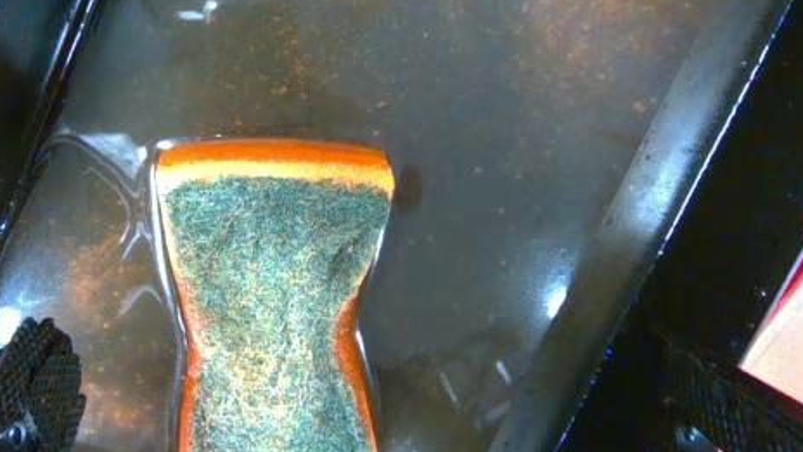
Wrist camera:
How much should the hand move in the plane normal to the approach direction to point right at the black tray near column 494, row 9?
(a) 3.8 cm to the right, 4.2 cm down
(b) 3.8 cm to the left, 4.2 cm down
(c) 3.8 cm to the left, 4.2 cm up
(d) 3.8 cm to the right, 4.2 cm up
d
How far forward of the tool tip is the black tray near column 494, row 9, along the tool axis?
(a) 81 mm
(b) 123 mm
a
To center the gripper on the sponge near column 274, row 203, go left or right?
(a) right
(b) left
b
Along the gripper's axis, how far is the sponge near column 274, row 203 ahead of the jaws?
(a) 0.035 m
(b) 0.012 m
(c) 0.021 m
a
